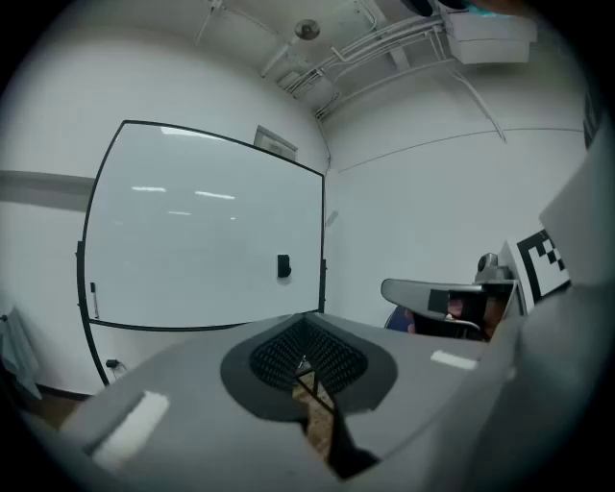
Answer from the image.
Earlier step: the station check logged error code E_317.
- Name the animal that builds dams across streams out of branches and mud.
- The beaver
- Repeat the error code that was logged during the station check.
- E_317
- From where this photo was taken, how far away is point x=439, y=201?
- 0.919 m
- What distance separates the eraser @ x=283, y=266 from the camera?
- 0.692 m
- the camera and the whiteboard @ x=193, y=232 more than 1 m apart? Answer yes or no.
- No
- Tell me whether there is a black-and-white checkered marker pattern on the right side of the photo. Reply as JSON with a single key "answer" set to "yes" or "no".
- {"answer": "yes"}
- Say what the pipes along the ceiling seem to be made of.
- They look like they are made of metal, painted a pale colour.
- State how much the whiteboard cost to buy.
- Can't tell from the photo.
